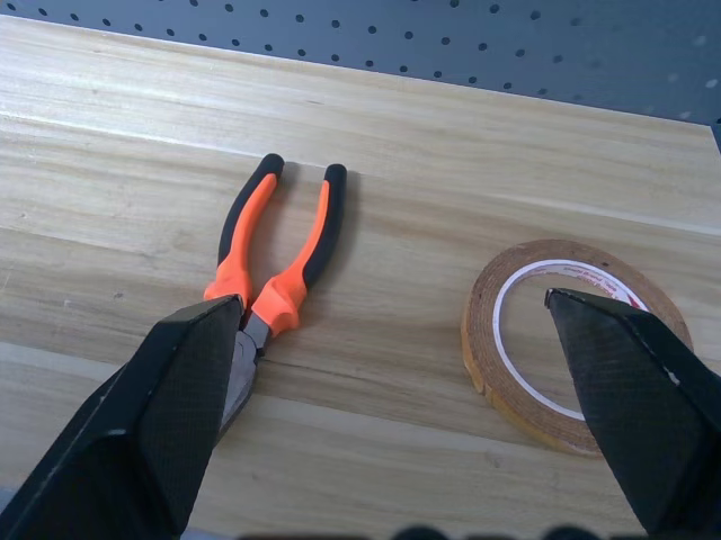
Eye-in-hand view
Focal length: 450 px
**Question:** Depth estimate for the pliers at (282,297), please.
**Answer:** The distance from the camera to the pliers at (282,297) is 0.19 metres.

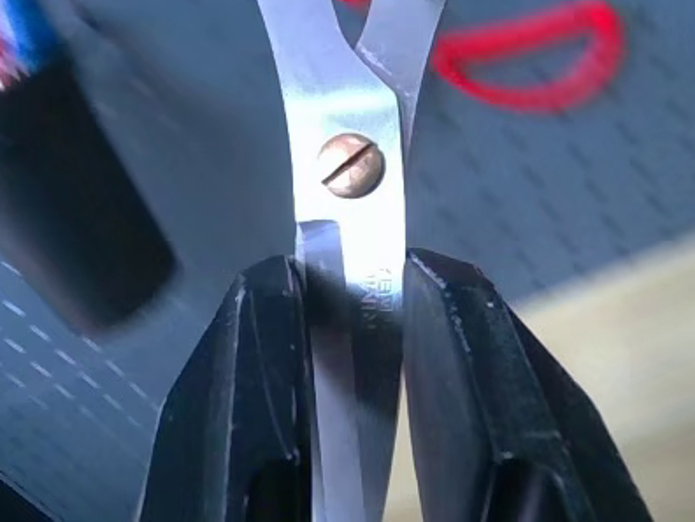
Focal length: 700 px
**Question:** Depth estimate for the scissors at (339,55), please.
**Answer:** The distance from the camera to the scissors at (339,55) is 0.10 metres.

